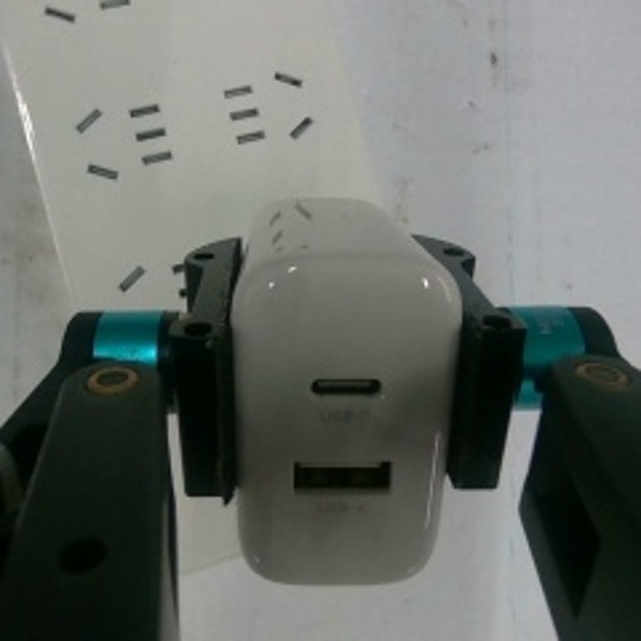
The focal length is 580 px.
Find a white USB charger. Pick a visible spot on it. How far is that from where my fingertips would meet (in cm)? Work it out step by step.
Where the fingertips would meet: pixel (322, 353), depth ≈ 11.2 cm
White USB charger: pixel (340, 401), depth ≈ 8.3 cm
Ahead = object depth - fingertip depth = 8.3 - 11.2 = -2.9 cm
Right of the fingertips ≈ 0.0 cm
Down from the fingertips ≈ 0.5 cm
Distance = √(ahead² + right² + down²) = √((-2.9)² + 0.0² + 0.5²) = 2.9 cm
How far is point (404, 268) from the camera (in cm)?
7.9
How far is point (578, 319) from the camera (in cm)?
8.7
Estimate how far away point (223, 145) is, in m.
0.153
